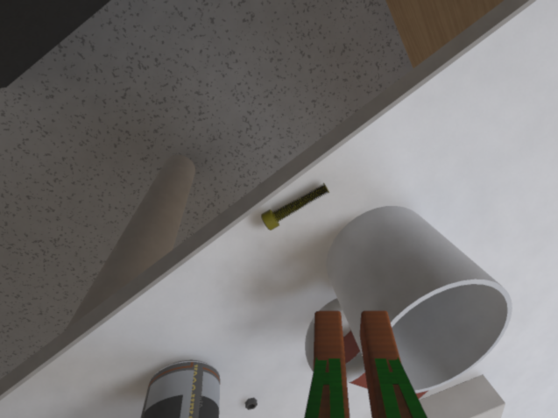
1. is the gripper right of the nut at column 250, row 403
yes
2. How far are you from the mug at column 404, row 275? Measure from the fingertips. Tell me briefly.
Close to 6.5 centimetres.
3. To line the tool tip up with the box at column 465, row 402, do you move up or down in the image? Tell me briefly.
Move the hand down.
4. Left of the end effector or right of it, where's the box at column 465, row 402? Tell me briefly.
Confirmed: right.
